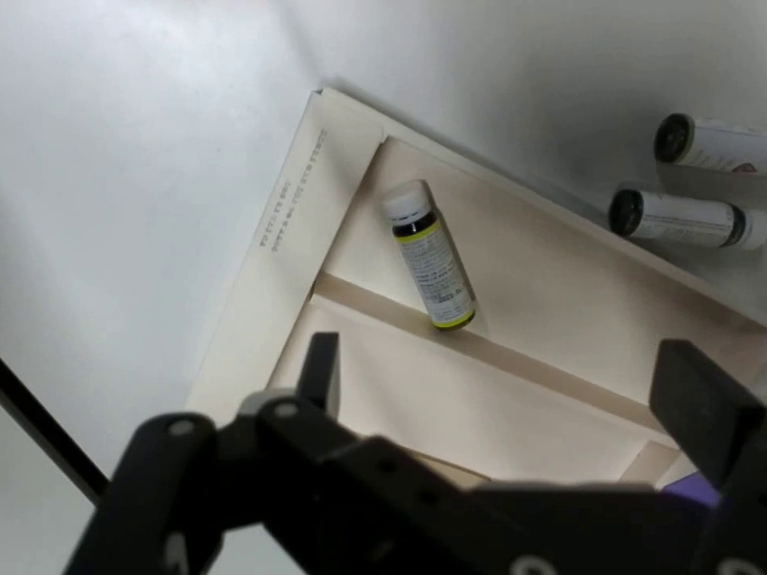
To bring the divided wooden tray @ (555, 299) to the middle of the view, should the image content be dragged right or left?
left
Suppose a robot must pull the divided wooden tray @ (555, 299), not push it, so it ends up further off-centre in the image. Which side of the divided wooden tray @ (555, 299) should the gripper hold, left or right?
right
